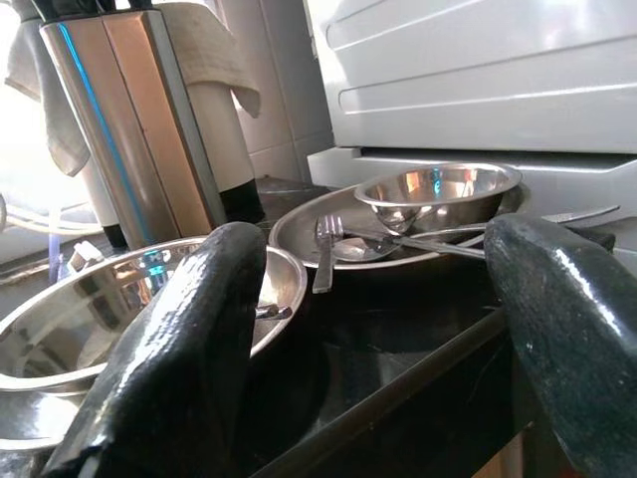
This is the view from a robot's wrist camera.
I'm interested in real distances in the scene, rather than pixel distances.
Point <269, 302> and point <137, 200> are 21.9 cm apart.
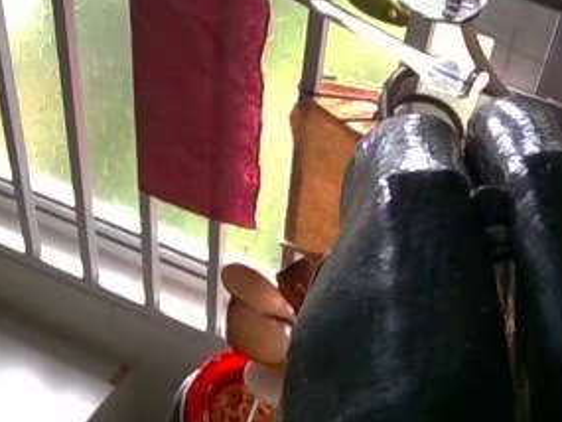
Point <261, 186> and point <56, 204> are 33.9 cm apart.
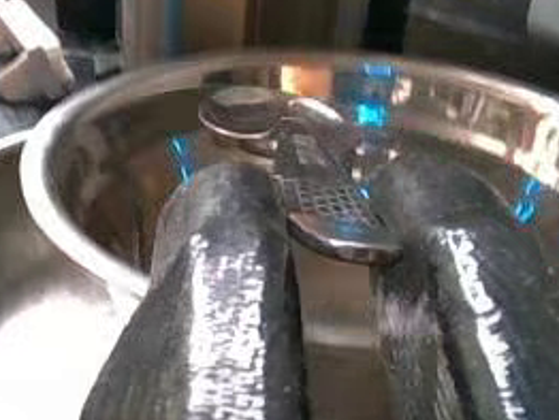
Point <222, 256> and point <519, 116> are 15.9 cm apart.
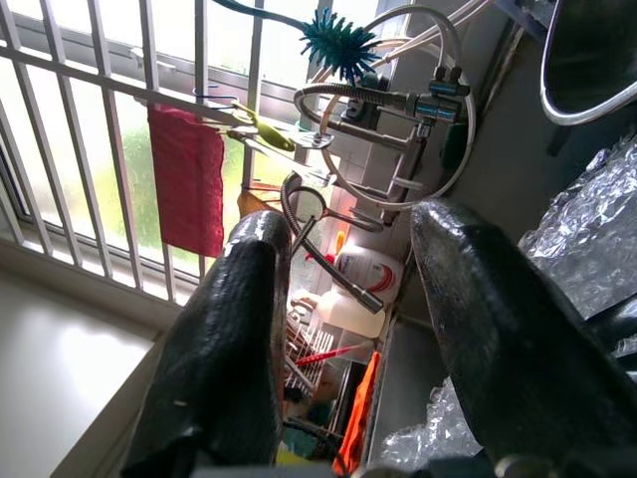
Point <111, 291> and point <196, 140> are 57.4 cm apart.
